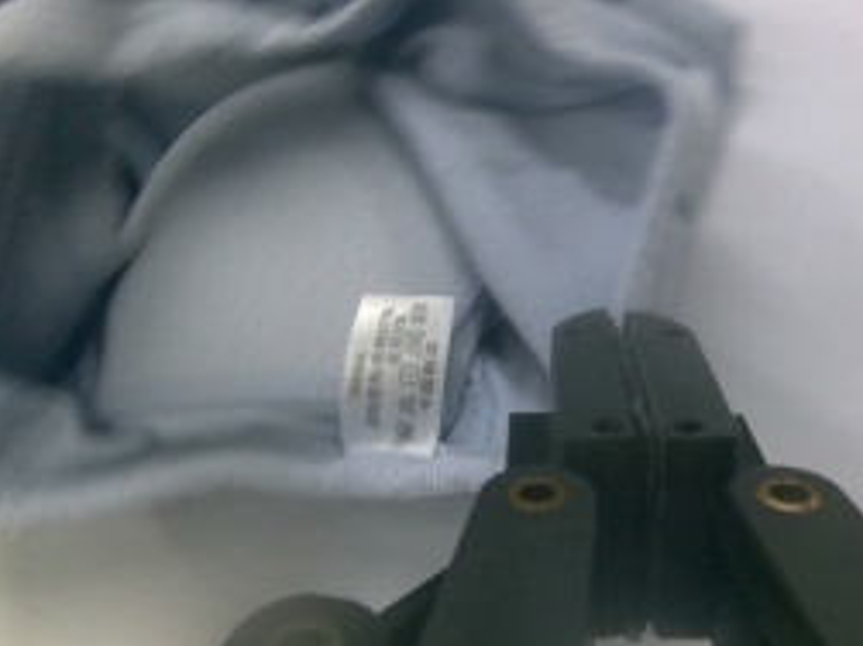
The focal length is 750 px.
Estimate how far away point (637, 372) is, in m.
0.10
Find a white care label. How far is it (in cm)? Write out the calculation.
Position in the image: (393, 369)
Edge pixels: (391, 451), (400, 296)
Size in pixels = sqrt((400 - 391)**2 + (451 - 296)**2) = 155 px
True size ~ 3.2 cm
Depth = focal length * true size / size in pixels = 750 * 3.2 / 155 = 15.5 cm
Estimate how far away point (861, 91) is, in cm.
21.6
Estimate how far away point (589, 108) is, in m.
0.18
